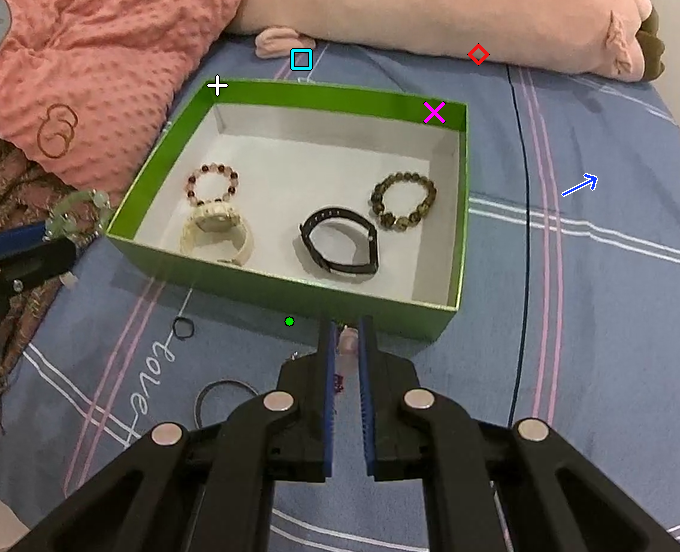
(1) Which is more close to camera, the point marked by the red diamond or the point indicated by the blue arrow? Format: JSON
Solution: {"estimate": "point indicated by the blue arrow"}
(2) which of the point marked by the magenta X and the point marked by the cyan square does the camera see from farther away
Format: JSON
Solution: {"estimate": "point marked by the cyan square"}
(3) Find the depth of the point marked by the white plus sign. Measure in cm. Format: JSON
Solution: {"estimate_cm": 34.7}
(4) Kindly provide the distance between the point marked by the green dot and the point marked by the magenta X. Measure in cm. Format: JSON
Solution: {"estimate_cm": 23.6}
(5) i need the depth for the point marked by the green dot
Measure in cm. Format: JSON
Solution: {"estimate_cm": 30.3}
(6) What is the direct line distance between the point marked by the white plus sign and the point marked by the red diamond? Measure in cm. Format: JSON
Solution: {"estimate_cm": 35.6}
